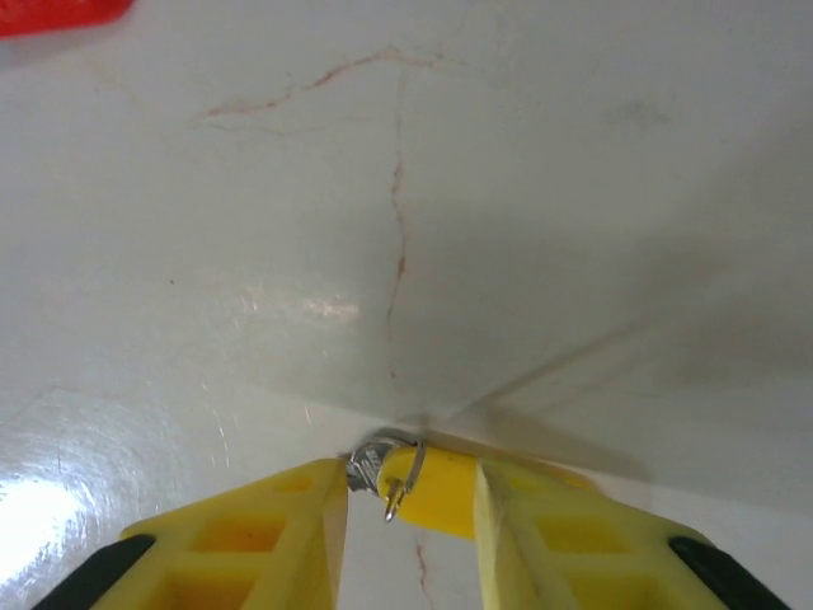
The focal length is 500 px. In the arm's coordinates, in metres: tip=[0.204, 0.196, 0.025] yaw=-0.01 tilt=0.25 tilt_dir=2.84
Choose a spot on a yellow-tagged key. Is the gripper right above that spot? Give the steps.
Yellow-tagged key: pixel (433, 489)
Where the gripper would land: (423, 448)
Offset right in the picture ≈ 0.002 m
Offset up in the picture ≈ -0.009 m
Picture right, in the arm's axes = (cos(yaw), sin(yaw)) = (cos(-0.01), sin(-0.01)) = (1.000, -0.010)
Picture up, in the arm's axes = (-sin(yaw), cos(yaw)) = (0.010, 1.000)
Move = offset right × picture right + offset up × picture up = 0.002 × (1.000, -0.010) + (-0.009) × (0.010, 1.000) = (0.002, -0.009) m
Target = tip + move = (0.204, 0.196) + (0.002, -0.009) = (0.206, 0.187) m
Length of the move = √(0.002² + (-0.009)²) = 0.009 m
Lined up (within 0.02 m)? 0.009 < 0.02, so yes
